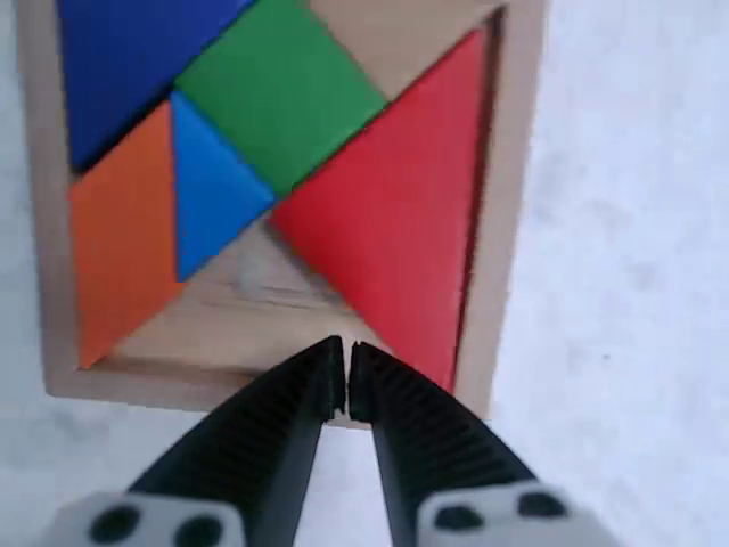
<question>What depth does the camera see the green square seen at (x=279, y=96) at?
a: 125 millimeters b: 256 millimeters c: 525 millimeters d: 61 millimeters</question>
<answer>a: 125 millimeters</answer>
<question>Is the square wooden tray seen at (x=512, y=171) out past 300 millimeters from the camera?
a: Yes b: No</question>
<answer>b: No</answer>
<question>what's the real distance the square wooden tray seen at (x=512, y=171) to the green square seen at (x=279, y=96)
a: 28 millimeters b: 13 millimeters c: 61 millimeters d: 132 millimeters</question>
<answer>c: 61 millimeters</answer>
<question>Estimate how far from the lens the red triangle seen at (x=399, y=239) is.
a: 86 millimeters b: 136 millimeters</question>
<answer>b: 136 millimeters</answer>
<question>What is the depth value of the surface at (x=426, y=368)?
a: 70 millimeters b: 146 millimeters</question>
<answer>b: 146 millimeters</answer>
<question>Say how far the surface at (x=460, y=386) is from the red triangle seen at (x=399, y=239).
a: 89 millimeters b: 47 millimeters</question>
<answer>b: 47 millimeters</answer>
